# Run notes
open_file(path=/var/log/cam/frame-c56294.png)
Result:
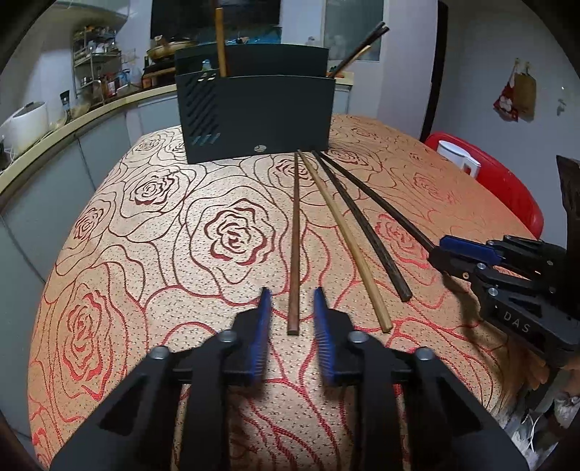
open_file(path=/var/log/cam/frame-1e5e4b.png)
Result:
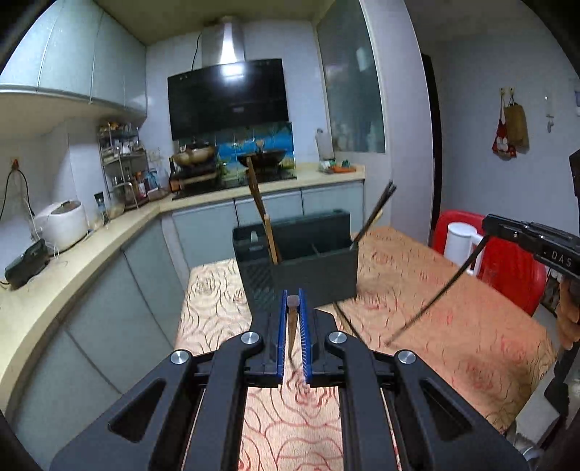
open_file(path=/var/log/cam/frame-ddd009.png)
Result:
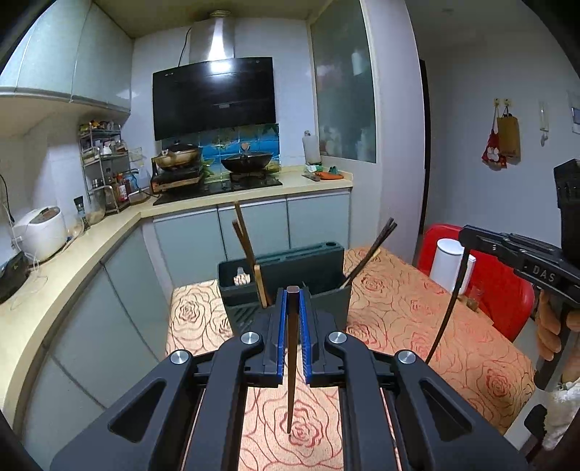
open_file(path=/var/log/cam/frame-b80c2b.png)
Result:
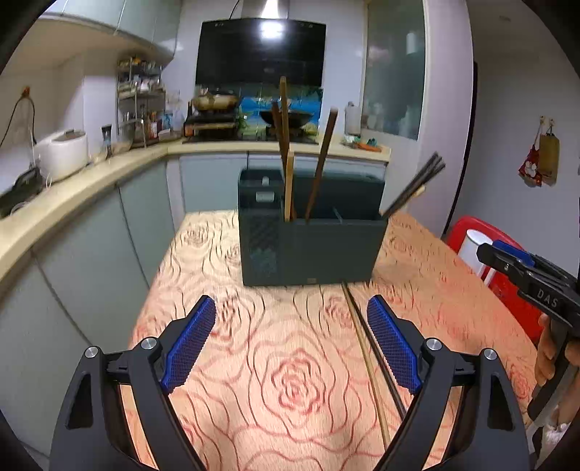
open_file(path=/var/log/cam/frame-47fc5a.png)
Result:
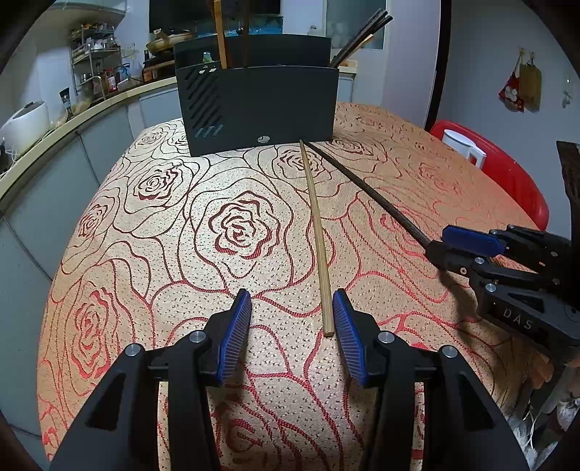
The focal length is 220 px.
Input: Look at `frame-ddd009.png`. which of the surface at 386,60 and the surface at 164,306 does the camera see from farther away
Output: surface at 164,306
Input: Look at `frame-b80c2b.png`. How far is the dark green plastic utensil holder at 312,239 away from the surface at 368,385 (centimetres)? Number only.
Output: 20
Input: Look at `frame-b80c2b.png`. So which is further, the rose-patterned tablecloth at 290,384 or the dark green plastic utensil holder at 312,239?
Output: dark green plastic utensil holder
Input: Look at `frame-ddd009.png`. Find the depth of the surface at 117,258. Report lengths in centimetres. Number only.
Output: 72
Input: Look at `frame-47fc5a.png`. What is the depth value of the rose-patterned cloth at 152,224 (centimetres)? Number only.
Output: 18
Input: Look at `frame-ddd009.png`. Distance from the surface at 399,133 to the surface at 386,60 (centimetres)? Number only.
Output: 38
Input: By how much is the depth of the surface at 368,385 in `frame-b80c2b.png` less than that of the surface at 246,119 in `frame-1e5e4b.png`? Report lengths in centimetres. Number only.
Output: 118
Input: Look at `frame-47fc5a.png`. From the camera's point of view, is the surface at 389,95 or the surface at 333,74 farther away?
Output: surface at 389,95
